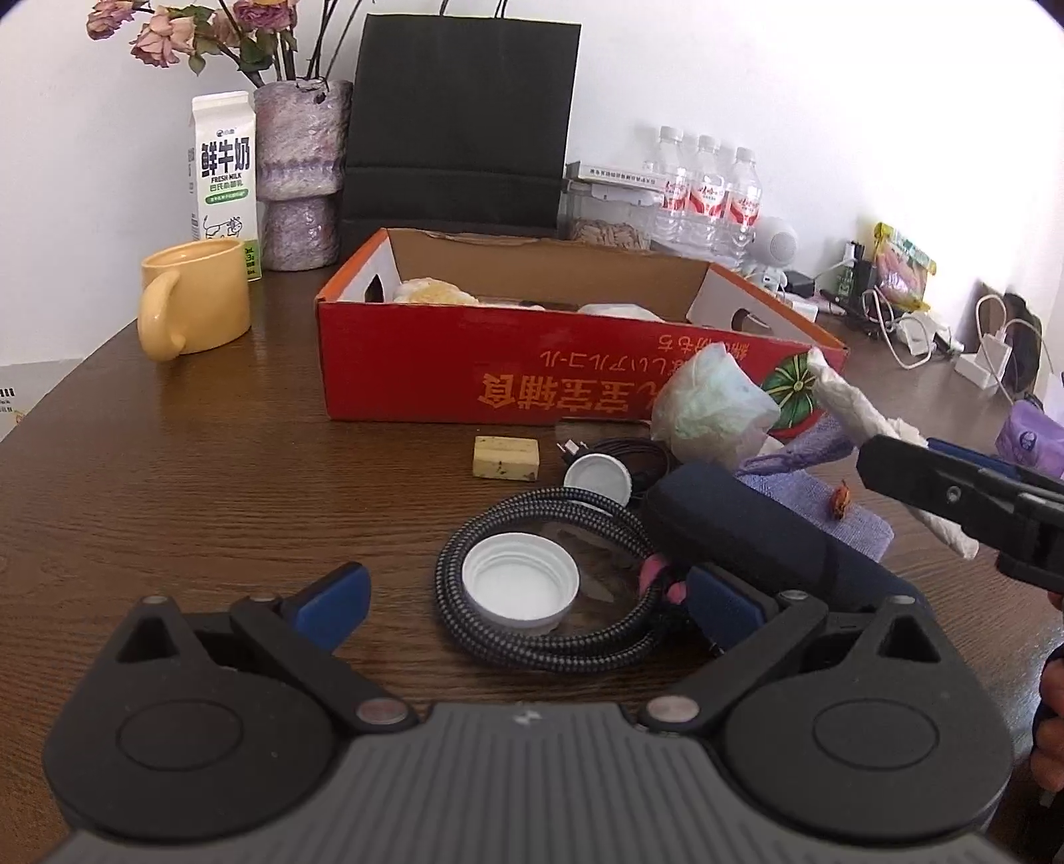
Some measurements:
1. Does the milk carton @ (223, 118) have to move left or right to be centred horizontally in the picture?
right
2. is a 0.88 inches opening between the fingers wide enough for the white bottle cap @ (519, 580)?
No.
3. Look at the red cardboard box @ (393, 361): is the milk carton @ (223, 118) to its left or its right in the photo?
left
